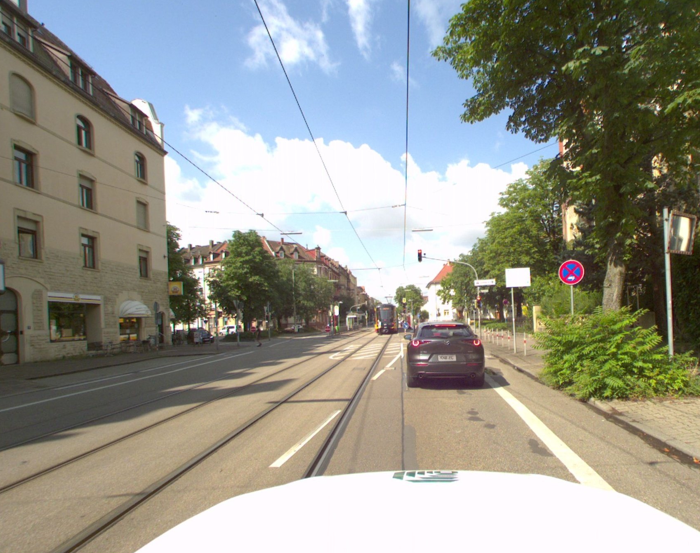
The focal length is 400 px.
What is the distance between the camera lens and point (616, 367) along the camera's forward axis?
6393 mm

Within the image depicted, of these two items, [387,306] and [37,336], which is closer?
[37,336]

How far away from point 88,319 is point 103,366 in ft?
26.1

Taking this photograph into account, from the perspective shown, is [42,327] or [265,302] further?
[265,302]

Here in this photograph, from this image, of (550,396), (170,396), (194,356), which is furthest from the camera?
(194,356)

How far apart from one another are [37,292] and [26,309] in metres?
1.07

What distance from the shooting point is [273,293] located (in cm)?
5206

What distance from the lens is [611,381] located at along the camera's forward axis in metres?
6.22

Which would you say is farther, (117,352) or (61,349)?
(117,352)

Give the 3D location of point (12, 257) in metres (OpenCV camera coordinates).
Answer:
(-15.41, -0.66, 22.14)

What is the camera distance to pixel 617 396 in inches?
248

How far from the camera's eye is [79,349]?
25.2 metres

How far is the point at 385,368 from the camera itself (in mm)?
12805

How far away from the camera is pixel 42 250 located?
936 inches

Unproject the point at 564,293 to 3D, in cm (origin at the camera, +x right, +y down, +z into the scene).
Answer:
(1090, 79, 1865)

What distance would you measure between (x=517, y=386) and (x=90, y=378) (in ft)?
53.2

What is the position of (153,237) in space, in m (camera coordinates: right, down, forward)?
(-14.10, -2.64, 33.33)

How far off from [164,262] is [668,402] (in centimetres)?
3467

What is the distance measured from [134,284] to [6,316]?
882cm

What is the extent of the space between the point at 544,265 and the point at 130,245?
3188 centimetres

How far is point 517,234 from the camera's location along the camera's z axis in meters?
32.1

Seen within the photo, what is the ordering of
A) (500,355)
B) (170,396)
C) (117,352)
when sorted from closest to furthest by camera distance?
(170,396)
(500,355)
(117,352)

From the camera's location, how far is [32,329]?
22.5 meters
